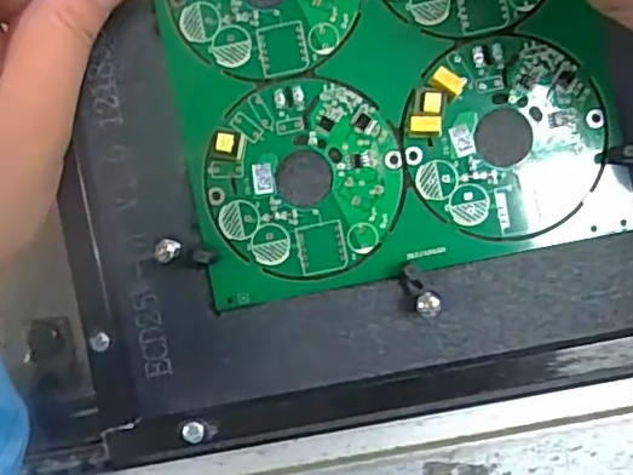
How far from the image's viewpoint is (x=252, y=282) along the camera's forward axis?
9.35 inches

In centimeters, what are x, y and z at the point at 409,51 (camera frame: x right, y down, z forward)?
(3.1, -6.3, 23.1)

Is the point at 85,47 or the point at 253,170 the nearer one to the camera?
the point at 85,47

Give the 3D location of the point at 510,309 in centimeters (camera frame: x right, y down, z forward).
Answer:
(6.6, 2.4, 23.0)

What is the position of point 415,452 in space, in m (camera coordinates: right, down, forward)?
(0.033, 0.071, 0.227)

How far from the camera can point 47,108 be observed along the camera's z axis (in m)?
0.189

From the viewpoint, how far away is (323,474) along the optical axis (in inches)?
8.96

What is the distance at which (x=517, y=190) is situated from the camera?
0.229 meters

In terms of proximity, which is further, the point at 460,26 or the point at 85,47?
the point at 460,26

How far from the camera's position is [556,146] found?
0.228 m

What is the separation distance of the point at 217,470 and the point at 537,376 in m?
0.113

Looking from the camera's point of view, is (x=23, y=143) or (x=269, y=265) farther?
(x=269, y=265)

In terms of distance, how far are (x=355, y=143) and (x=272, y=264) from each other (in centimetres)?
5.0

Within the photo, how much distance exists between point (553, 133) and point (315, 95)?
8.2cm

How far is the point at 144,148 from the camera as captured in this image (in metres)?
0.240

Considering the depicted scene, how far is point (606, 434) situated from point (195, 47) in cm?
18.7

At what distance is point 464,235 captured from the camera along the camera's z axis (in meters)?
0.231

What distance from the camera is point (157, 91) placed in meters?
0.239

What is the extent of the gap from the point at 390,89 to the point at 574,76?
62 mm

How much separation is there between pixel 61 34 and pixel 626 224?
0.607 feet

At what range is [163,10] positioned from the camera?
0.238 meters
